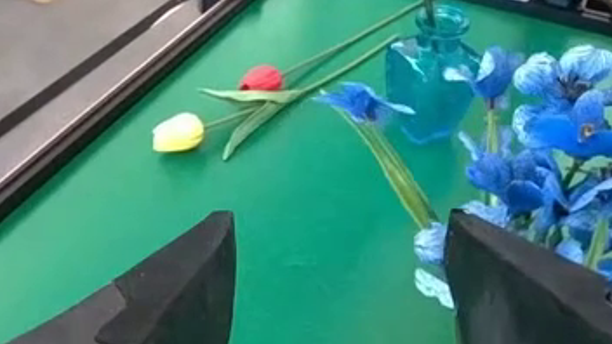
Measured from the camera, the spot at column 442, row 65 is 19.1 inches away.
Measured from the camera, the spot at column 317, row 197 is 19.8 inches away.
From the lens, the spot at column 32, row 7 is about 91.2 inches away.
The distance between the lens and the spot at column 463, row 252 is 3.9 inches.
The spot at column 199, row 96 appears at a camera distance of 23.5 inches.
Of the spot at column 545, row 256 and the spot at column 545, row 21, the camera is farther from the spot at column 545, row 21.
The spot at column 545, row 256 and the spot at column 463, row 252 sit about 0.6 inches from each other.
